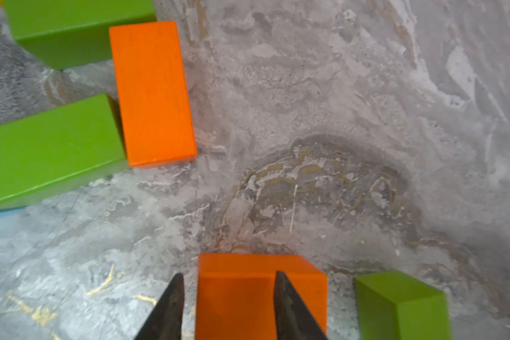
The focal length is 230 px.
> Where along the depth axis is the green block at (65, 0), counting from the camera? Round it.
4 in
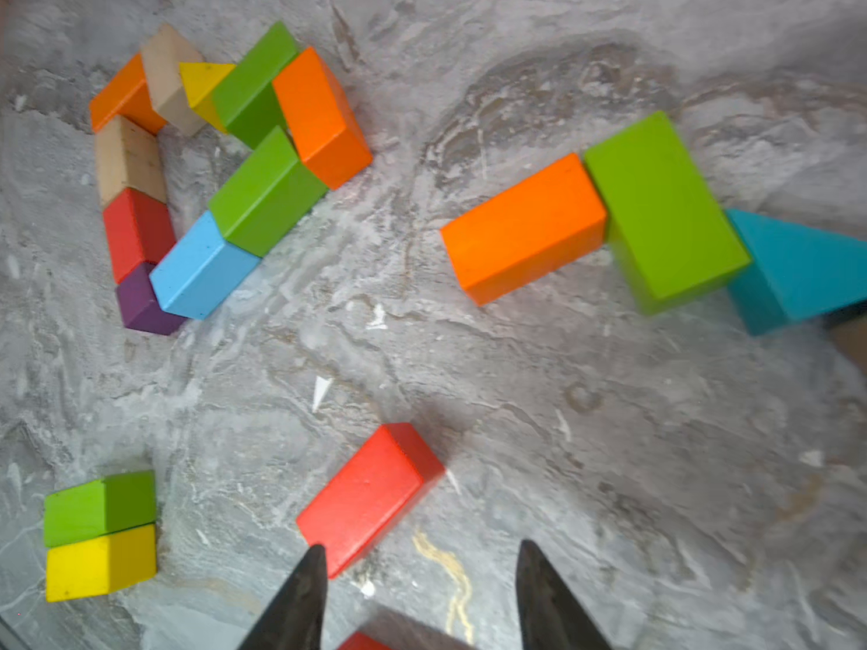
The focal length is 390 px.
> Where along the depth axis is the orange brick at (534, 227), counting from the camera? Round it.
6 in
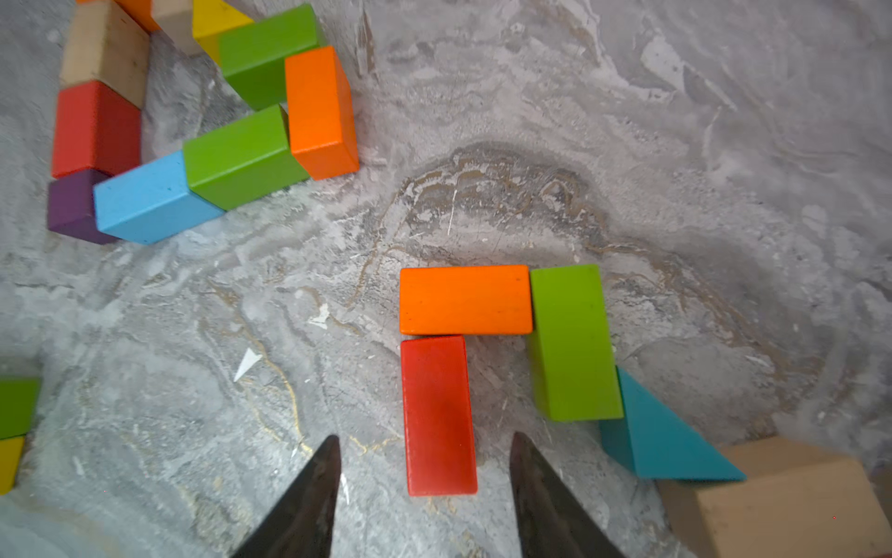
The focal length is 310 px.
> Where along the depth axis is the green brick at (568, 342), counting from the camera? Round it.
5 in
